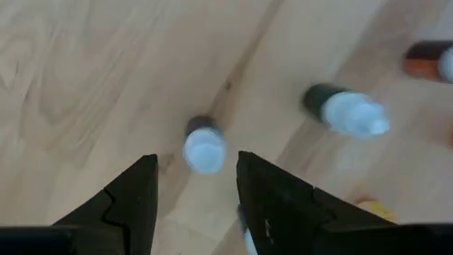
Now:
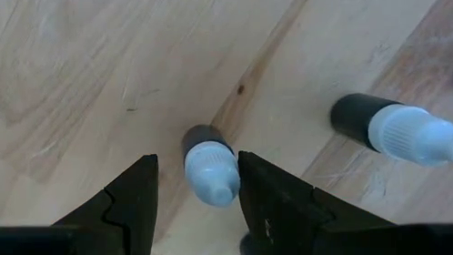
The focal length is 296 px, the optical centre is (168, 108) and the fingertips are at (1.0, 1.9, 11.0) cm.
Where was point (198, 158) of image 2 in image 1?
[194, 140]
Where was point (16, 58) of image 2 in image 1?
[54, 74]
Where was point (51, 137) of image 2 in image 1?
[84, 132]
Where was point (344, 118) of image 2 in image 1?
[310, 104]
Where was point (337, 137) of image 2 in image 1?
[310, 119]
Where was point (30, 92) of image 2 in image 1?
[66, 99]
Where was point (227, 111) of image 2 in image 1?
[219, 103]
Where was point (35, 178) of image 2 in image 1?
[74, 165]
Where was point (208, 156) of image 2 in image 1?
[204, 140]
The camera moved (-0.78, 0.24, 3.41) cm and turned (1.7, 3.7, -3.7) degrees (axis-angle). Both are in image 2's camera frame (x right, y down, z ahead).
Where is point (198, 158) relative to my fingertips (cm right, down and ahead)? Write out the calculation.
Match in image 1: (194, 140)
Lens distortion: small
With the camera's turn undone = (194, 140) rotated by (-1.7, -3.7, 3.7) degrees = (172, 150)
Shift in x = 172 − 198 = -26 px
Pixels from centre = 172 − 168 = 4 px
Depth = (focal length × move right − pixels from centre × move ahead) / shift = (296 × (-0.78) − 4 × 3.41) / (-26) = (-230.88 − 13.64) / (-26) = -244.52 / (-26) = 9.4 cm
Right of the camera = (x − centre x) × depth / focal length = (198 − 168) × 9.4 / 296 = 1.0 cm
Down from the camera = (y − centre y) × depth / focal length = (158 − 108) × 9.4 / 296 = 1.6 cm
From the fingertips = (right, down, depth) − fingertips = (1.0, 1.6, 9.4) − (1.0, 1.9, 11.0) = (0.0, -0.3, -1.6) cm
Between the fingers? yes
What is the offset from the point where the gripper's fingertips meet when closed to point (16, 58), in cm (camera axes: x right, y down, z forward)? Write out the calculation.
Match in image 1: (54, 74)
Lens distortion: small
With the camera's turn undone = (54, 74) rotated by (-1.7, -3.7, 3.7) degrees = (34, 74)
Shift in x = 34 − 16 = 18 px
Pixels from centre = 34 − 168 = -134 px
Depth = (focal length × move right − pixels from centre × move ahead) / shift = (296 × (-0.78) − (-134) × 3.41) / 18 = (-230.88 − (-456.94)) / 18 = 226.06 / 18 = 12.6 cm
Right of the camera = (x − centre x) × depth / focal length = (16 − 168) × 12.6 / 296 = -6.5 cm
Down from the camera = (y − centre y) × depth / focal length = (58 − 108) × 12.6 / 296 = -2.1 cm
From the fingertips = (right, down, depth) − fingertips = (-6.5, -2.1, 12.6) − (1.0, 1.9, 11.0) = (-7.5, -4.0, 1.6) cm
Between the fingers? no
